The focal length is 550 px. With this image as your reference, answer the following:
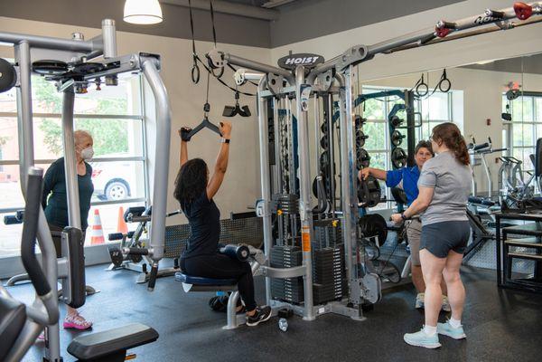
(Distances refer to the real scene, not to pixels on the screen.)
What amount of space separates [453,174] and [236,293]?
1839 millimetres

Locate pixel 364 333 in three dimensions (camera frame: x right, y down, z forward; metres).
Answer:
(0.69, 1.12, 4.01)

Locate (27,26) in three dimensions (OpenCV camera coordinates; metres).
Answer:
(-2.91, -1.84, 6.53)

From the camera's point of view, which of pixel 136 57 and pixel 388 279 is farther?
pixel 388 279

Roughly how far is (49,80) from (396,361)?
2583 mm

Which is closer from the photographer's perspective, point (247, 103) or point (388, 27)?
point (388, 27)

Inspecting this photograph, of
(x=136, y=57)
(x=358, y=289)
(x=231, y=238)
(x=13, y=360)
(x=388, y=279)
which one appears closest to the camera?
(x=13, y=360)

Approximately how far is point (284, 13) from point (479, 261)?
4.84 metres

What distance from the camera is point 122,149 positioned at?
7.62 meters

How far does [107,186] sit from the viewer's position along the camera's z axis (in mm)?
7492

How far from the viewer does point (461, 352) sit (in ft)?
11.7

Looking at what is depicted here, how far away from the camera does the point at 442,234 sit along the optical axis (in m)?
3.54

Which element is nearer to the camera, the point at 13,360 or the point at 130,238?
the point at 13,360

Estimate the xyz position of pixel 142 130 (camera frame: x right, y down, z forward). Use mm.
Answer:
(-1816, -707, 7707)

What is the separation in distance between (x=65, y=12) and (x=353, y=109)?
4372mm

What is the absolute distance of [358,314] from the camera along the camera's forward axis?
14.2 ft

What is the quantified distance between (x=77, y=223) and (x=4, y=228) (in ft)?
15.7

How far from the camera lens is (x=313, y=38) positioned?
26.8 ft

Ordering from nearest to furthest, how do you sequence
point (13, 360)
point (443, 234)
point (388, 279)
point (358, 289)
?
point (13, 360) < point (443, 234) < point (358, 289) < point (388, 279)

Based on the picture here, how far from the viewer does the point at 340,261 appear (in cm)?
455

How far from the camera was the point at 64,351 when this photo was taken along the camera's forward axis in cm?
382

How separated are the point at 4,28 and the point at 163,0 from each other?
6.90 ft

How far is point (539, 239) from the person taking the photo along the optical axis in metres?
5.46
